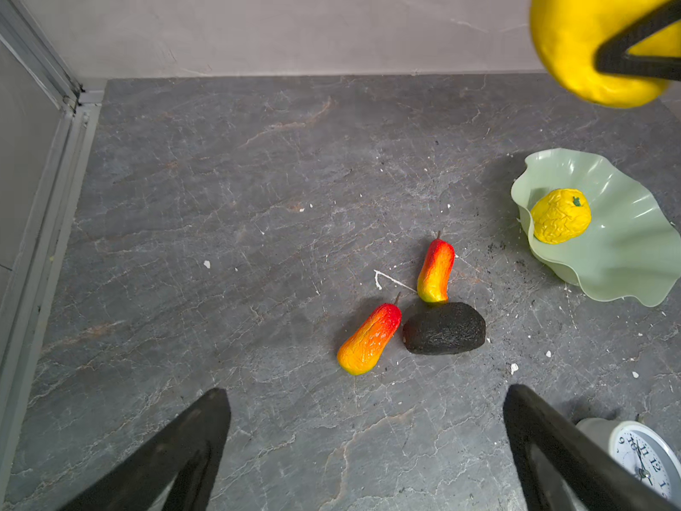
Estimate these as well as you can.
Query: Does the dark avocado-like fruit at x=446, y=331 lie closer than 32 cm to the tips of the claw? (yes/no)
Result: yes
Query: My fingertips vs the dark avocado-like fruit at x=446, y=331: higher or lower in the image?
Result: lower
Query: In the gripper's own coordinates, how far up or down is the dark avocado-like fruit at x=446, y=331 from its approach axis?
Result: down 11.7 cm
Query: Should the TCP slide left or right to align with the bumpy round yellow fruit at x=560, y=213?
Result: right
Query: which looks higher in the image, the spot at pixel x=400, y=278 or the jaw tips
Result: the spot at pixel x=400, y=278
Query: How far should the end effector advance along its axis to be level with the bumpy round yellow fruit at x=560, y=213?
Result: 29.2 cm
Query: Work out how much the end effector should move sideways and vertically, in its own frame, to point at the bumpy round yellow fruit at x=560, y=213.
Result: right 25.8 cm; down 4.9 cm
